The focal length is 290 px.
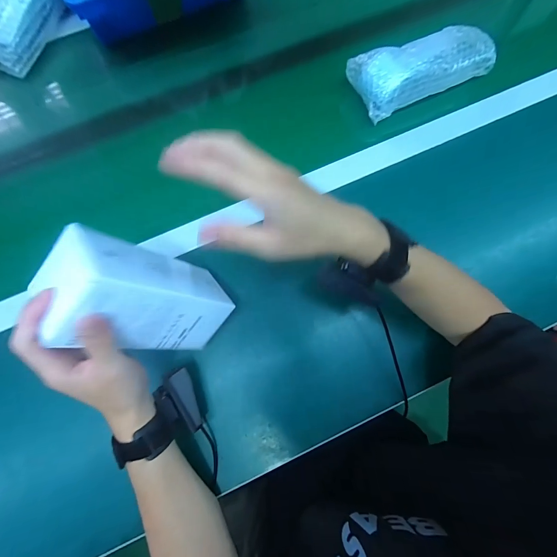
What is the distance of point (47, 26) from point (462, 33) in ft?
2.132

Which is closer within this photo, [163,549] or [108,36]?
[163,549]

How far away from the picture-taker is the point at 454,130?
0.447m

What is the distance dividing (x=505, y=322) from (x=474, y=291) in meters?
0.038

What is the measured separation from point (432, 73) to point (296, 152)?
0.818 ft

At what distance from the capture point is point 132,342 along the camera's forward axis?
25.9 centimetres

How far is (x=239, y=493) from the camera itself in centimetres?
50.8

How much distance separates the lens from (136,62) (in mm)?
527

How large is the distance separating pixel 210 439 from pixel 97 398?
6.06 inches

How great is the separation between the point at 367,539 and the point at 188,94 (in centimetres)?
76.5

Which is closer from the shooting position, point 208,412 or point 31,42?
point 208,412

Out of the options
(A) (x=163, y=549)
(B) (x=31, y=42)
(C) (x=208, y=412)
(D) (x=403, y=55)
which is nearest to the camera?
(A) (x=163, y=549)

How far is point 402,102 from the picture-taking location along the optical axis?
422 millimetres

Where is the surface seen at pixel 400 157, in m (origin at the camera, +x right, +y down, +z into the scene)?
(0.185, -0.184, 0.436)

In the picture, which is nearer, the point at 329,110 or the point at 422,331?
the point at 422,331

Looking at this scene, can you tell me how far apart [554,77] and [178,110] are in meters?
0.695

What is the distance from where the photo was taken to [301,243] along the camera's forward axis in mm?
237

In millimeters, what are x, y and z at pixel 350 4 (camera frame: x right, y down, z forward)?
(162, -611, 641)

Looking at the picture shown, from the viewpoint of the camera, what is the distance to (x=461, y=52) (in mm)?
408

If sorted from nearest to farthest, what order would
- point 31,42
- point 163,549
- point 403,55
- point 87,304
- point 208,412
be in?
point 87,304
point 163,549
point 208,412
point 403,55
point 31,42

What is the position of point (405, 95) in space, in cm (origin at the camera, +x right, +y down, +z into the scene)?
(18.3, -26.5, 41.5)

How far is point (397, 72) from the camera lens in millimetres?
394

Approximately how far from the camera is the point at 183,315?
0.290 m
